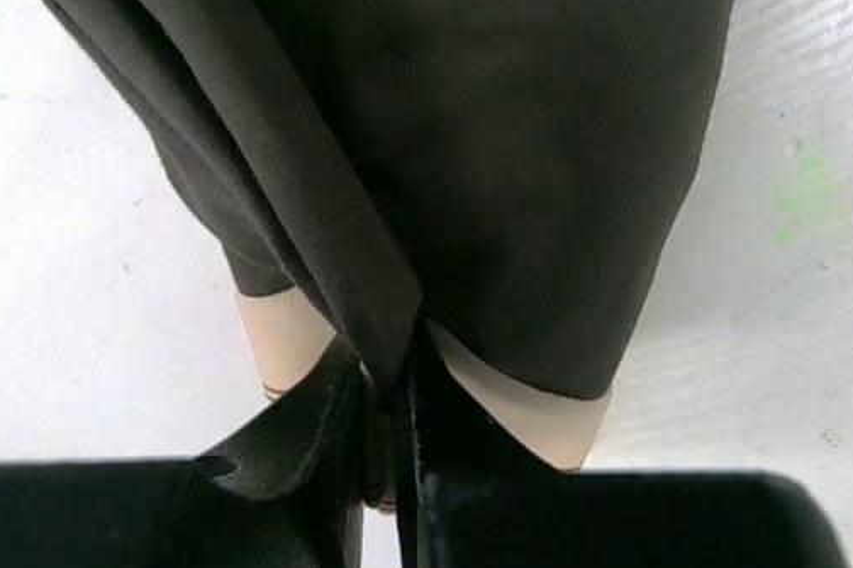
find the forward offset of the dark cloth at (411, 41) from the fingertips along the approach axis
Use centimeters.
Approx. 1.6 cm.
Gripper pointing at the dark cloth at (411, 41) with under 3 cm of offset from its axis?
No.
